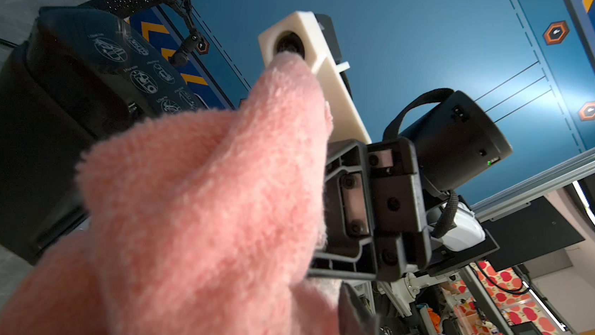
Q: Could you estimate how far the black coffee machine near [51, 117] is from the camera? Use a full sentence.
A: The distance from the camera to the black coffee machine near [51, 117] comes out to 0.195 m.
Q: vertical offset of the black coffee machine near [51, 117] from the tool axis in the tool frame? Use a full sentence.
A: The up/down offset of the black coffee machine near [51, 117] from the tool axis, in the tool frame, is 0.030 m up.
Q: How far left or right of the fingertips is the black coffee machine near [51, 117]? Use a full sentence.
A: Centering the tool tip on the black coffee machine near [51, 117] calls for a sideways translation of 0.196 m left.
